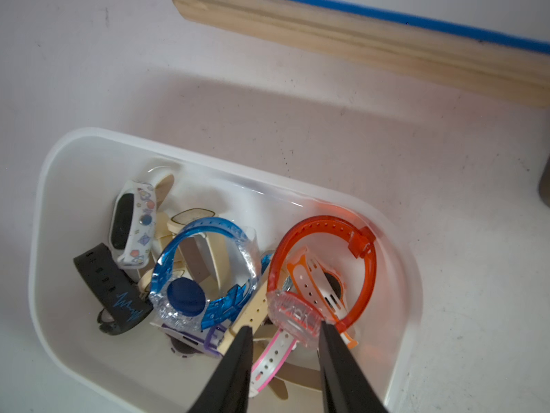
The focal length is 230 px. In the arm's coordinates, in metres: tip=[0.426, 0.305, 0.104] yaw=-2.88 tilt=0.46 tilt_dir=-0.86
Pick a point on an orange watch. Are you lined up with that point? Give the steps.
Orange watch: pixel (292, 313)
Going straight down, the gripper lands at: (308, 291)
Gap right in the picture ≈ -0.008 m
Gap up in the picture ≈ -0.010 m
Picture right, in the arm's axes = (cos(yaw), sin(yaw)) = (cos(-2.88), sin(-2.88)) = (-0.966, -0.259)
Picture up, in the arm's axes = (-sin(yaw), cos(yaw)) = (0.259, -0.966)
Move = gap right × picture right + gap up × picture up = -0.008 × (-0.966, -0.259) + (-0.010) × (0.259, -0.966) = (0.005, 0.012) m
Target = tip + move = (0.426, 0.305) + (0.005, 0.012) = (0.431, 0.317) m
Distance to move = √(0.005² + 0.012²) = 0.013 m
Lined up (within 0.02 m)? 0.013 < 0.02, so yes
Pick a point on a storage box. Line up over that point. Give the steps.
Storage box: pixel (73, 186)
Going straight down, the gripper lands at: (308, 291)
Gap right in the picture ≈ -0.187 m
Gap up in the picture ≈ 0.059 m
Picture right, in the arm's axes = (cos(yaw), sin(yaw)) = (cos(-2.88), sin(-2.88)) = (-0.966, -0.259)
Picture up, in the arm's axes = (-sin(yaw), cos(yaw)) = (0.259, -0.966)
Move = gap right × picture right + gap up × picture up = -0.187 × (-0.966, -0.259) + 0.059 × (0.259, -0.966) = (0.196, -0.009) m
Target = tip + move = (0.426, 0.305) + (0.196, -0.009) = (0.622, 0.296) m
Distance to move = √(0.196² + (-0.009)²) = 0.196 m
Lined up already (within 0.02 m)? 0.196 ≥ 0.02, so no
